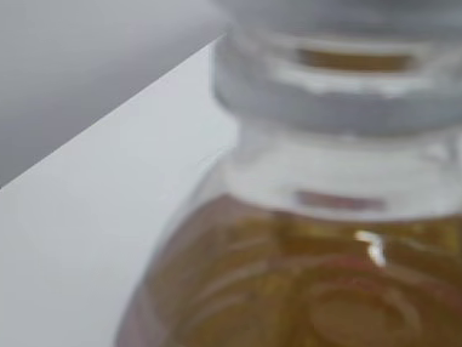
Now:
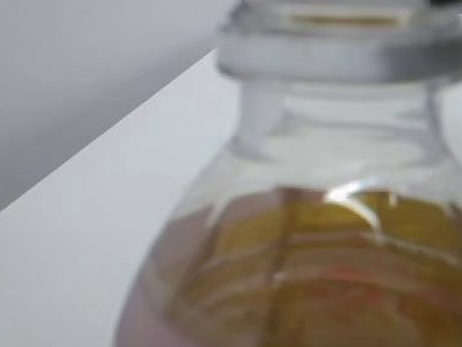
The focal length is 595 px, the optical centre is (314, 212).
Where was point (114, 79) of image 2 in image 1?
[137, 47]
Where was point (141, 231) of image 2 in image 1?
[160, 198]
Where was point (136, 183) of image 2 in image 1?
[156, 152]
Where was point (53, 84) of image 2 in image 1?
[77, 48]
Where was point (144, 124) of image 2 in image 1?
[166, 93]
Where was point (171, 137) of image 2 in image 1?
[192, 108]
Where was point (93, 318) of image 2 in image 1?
[111, 281]
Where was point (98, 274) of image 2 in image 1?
[117, 239]
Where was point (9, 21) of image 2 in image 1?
out of view
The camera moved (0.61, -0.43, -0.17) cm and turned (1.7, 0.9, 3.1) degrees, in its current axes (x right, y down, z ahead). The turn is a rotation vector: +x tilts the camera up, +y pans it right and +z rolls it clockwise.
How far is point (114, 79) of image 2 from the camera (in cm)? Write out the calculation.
Same point in image 1: (137, 47)
Lens distortion: small
Without the rotation = (137, 47) rotated by (-1.7, -0.9, -3.1) degrees = (120, 75)
Parallax in x = 120 − 114 = 6 px, too small to triangulate
Depth by eye ≈ 63.4 cm
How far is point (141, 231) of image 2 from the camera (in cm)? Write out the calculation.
Same point in image 1: (160, 198)
Lens distortion: small
Without the rotation = (160, 198) rotated by (-1.7, -0.9, -3.1) degrees = (150, 224)
Parallax in x = 150 − 141 = 9 px, too small to triangulate
Depth by eye ≈ 40.3 cm
